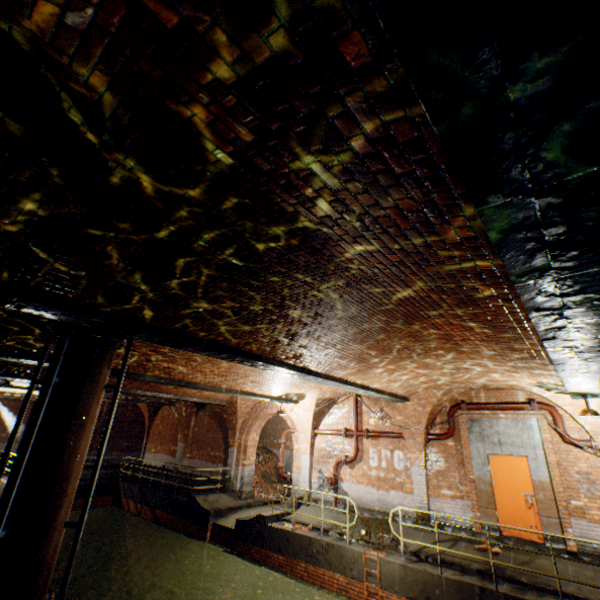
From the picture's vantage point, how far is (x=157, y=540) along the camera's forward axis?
15.8 meters

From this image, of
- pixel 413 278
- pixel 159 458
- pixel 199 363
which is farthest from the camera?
pixel 159 458

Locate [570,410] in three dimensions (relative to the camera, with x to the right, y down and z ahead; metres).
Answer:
(7.37, 2.99, 8.88)

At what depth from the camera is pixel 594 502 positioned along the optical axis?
340 inches

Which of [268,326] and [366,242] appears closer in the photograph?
[366,242]

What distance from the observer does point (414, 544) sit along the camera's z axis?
1013 centimetres

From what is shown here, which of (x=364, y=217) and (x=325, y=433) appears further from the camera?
(x=325, y=433)

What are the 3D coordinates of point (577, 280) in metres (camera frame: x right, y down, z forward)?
(2.24, -0.16, 2.60)

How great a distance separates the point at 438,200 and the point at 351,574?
11.6m

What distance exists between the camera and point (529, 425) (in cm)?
990

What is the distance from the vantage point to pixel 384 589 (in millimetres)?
9068

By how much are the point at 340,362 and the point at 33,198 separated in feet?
20.0

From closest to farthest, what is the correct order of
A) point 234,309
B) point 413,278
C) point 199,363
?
point 413,278, point 234,309, point 199,363

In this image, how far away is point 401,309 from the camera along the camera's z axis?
4.56 metres

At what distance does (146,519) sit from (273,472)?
724 cm

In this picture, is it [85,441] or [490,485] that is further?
[490,485]

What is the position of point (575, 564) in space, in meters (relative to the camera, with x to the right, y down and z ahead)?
(6.95, 6.65, 8.35)

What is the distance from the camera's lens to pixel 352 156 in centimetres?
187

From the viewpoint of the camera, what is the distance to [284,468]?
21.3 metres

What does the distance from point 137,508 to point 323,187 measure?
21400mm

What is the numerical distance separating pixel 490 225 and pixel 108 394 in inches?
784

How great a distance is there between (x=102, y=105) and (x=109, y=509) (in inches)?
935

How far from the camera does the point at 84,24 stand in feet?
4.45
